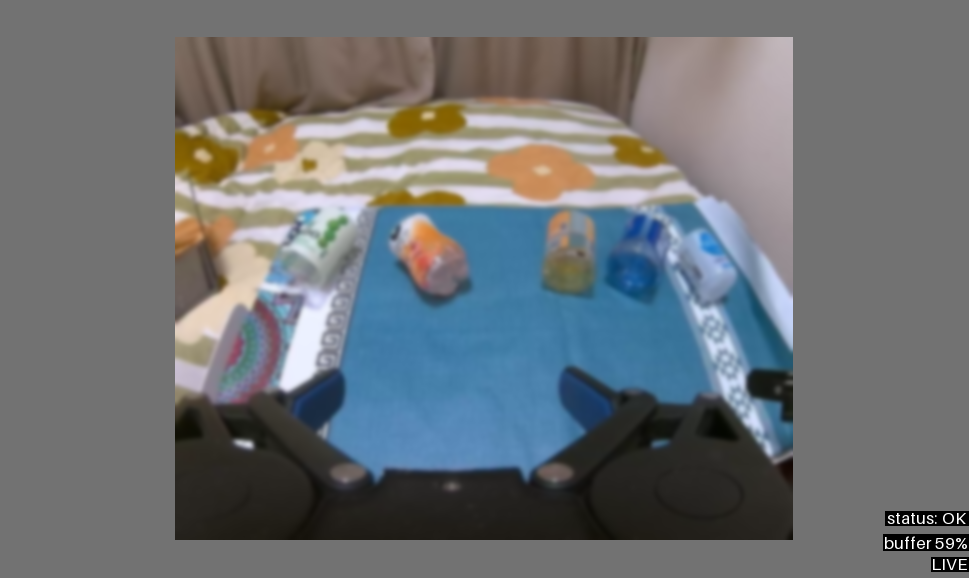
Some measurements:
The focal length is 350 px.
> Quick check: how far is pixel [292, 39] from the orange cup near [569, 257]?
147.4 cm
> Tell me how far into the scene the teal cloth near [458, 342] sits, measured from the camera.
34.3 cm
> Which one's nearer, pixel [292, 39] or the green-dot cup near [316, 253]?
The green-dot cup near [316, 253]
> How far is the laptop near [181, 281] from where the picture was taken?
60.3 cm
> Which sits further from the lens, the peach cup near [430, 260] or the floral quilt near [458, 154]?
The floral quilt
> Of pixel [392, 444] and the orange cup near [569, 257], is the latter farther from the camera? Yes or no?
Yes
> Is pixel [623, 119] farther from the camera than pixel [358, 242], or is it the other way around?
Pixel [623, 119]
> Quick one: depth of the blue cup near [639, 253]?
35.1 cm
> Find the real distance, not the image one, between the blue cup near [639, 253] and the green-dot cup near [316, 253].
34.7 cm
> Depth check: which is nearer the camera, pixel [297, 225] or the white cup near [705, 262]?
The white cup near [705, 262]
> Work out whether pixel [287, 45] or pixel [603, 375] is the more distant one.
Pixel [287, 45]
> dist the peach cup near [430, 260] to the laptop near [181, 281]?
71.2 cm
